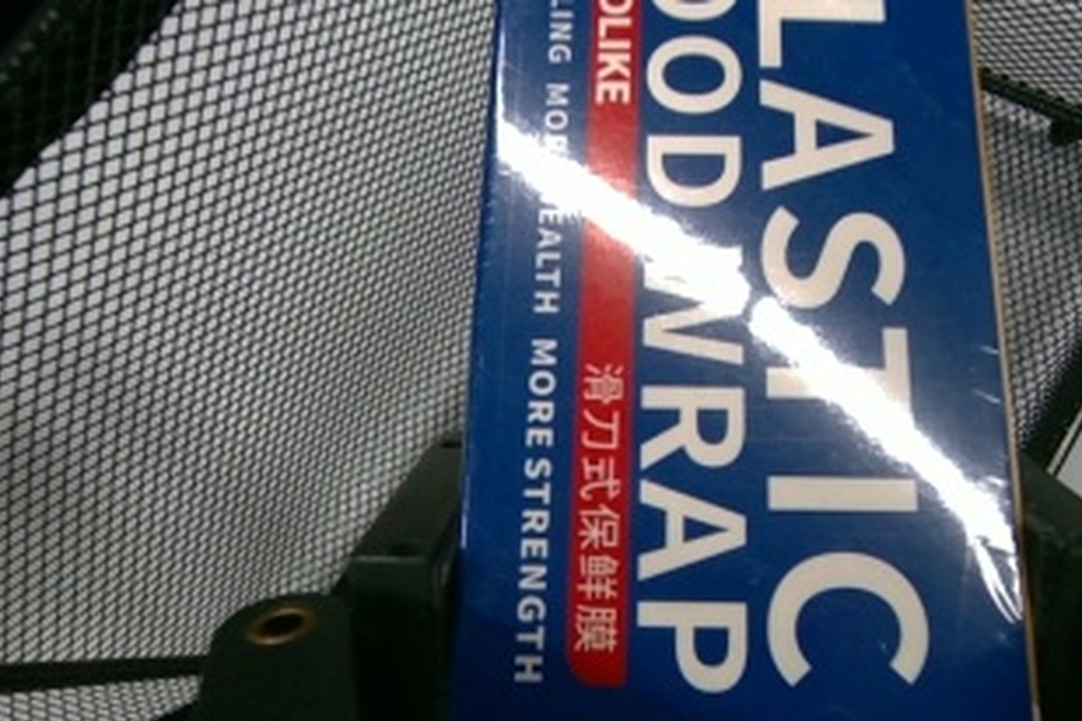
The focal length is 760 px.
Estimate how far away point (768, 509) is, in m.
0.06
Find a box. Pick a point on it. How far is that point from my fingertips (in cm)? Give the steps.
Where the fingertips would meet: at (706, 464), depth ≈ 11.2 cm
Box: at (744, 652), depth ≈ 5.7 cm
Forward = object depth - fingertip depth = 5.7 - 11.2 = -5.5 cm
Right of the fingertips ≈ -0.2 cm
Down from the fingertips ≈ 1.1 cm
Total distance = sqrt(forward^2 + right^2 + down^2) = sqrt((-5.5)^2 + (-0.2)^2 + 1.1^2) = 5.6 cm
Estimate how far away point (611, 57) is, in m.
0.07
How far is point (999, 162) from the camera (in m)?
0.25
